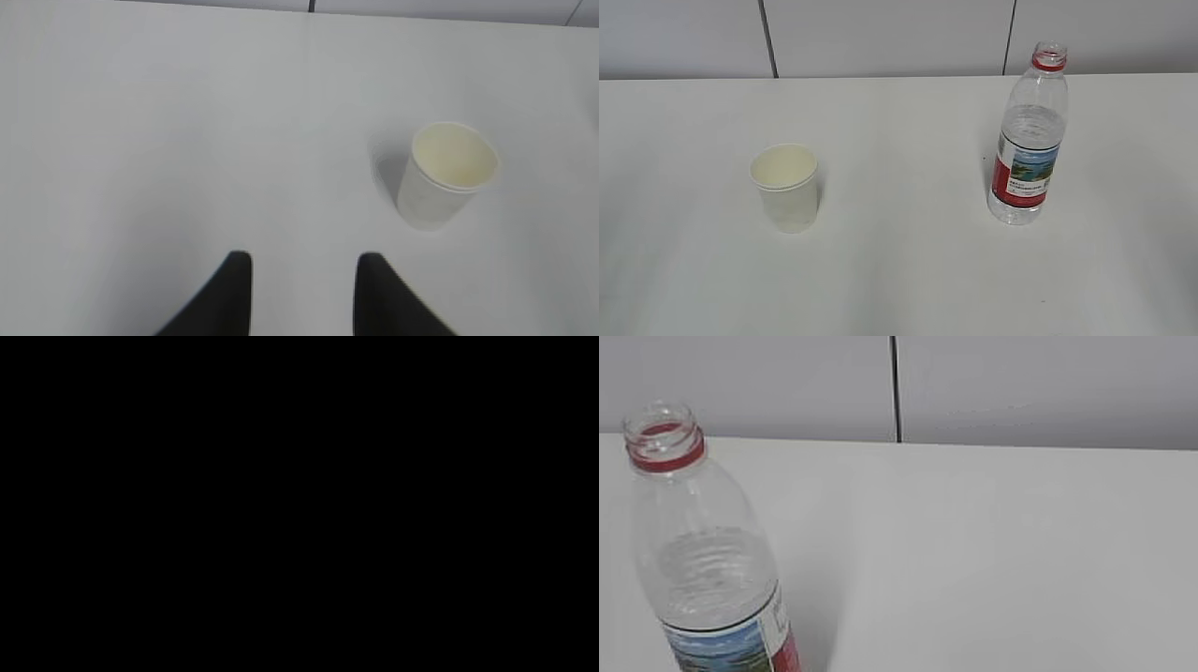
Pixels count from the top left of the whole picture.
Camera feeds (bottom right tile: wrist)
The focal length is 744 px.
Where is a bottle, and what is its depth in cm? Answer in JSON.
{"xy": [718, 588], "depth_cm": 35.1}
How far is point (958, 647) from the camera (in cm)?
50.9
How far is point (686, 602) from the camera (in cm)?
35.0
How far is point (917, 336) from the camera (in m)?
0.627
